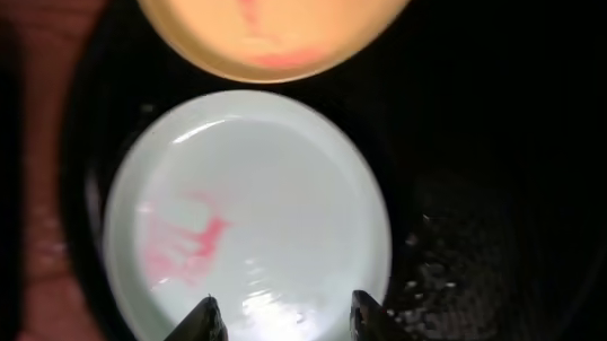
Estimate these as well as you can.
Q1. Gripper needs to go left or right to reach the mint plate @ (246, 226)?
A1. Easy: left.

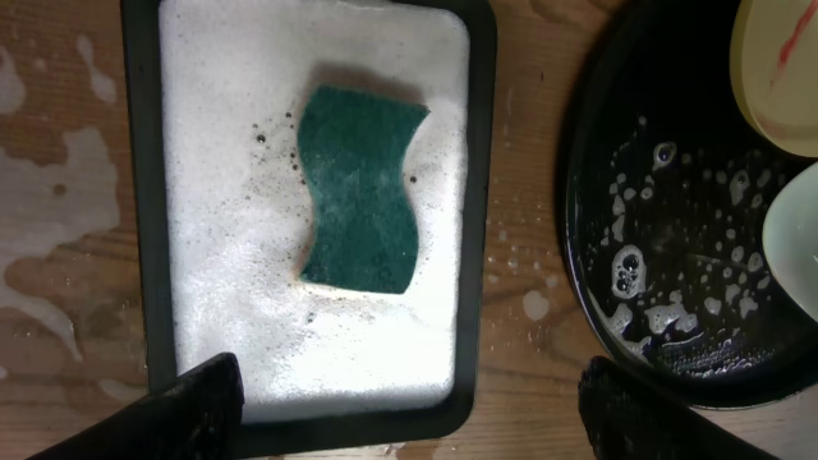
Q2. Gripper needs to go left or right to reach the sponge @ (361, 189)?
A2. Easy: left.

